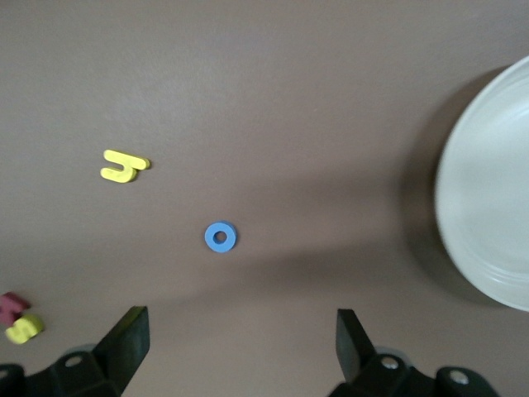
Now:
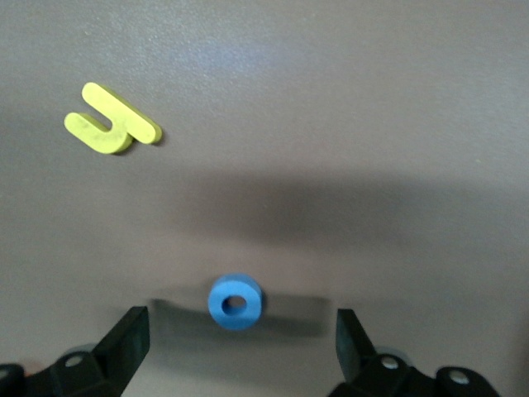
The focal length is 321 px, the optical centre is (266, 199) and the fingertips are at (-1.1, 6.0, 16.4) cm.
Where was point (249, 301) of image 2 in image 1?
[225, 232]
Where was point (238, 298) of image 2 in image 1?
[221, 234]
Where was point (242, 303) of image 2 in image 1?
[224, 236]
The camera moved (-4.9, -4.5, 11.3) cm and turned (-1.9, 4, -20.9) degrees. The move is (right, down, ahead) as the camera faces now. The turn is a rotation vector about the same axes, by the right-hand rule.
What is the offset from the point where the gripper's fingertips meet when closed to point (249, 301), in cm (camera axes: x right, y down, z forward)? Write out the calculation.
In image 1: (225, 232)
Lens distortion: small
Without the rotation = (225, 232) rotated by (1.9, -4, 20.9) degrees = (195, 201)
Shift in y = 201 - 301 = -100 px
Pixels from centre = 201 - 199 = 2 px
Depth = (focal length * move down - pixels from centre * move ahead) / shift = (321 * (-4.5) - 2 * 11.3) / (-100) = (-1444.5 - 22.6) / (-100) = -1467.1 / (-100) = 14.7 cm
Right of the camera = (x - centre x) * depth / focal length = (249 - 266) * 14.7 / 321 = -0.8 cm
Down from the camera = (y - centre y) * depth / focal length = (301 - 199) * 14.7 / 321 = 4.7 cm
From the fingertips = (right, down, depth) - fingertips = (-0.8, 4.7, 14.7) - (-1.1, 6.0, 16.4) = (0.3, -1.3, -1.7) cm
Between the fingers? maybe
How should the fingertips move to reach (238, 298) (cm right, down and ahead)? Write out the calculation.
In image 1: (221, 234)
Lens distortion: small
Without the rotation = (221, 234) rotated by (1.9, -4, 20.9) degrees = (191, 201)
Shift in y = 201 - 298 = -97 px
Pixels from centre = 201 - 199 = 2 px
Depth = (focal length * move down - pixels from centre * move ahead) / shift = (321 * (-4.5) - 2 * 11.3) / (-97) = (-1444.5 - 22.6) / (-97) = -1467.1 / (-97) = 15.1 cm
Right of the camera = (x - centre x) * depth / focal length = (238 - 266) * 15.1 / 321 = -1.3 cm
Down from the camera = (y - centre y) * depth / focal length = (298 - 199) * 15.1 / 321 = 4.7 cm
From the fingertips = (right, down, depth) - fingertips = (-1.3, 4.7, 15.1) - (-1.1, 6.0, 16.4) = (-0.2, -1.3, -1.3) cm
Between the fingers? maybe
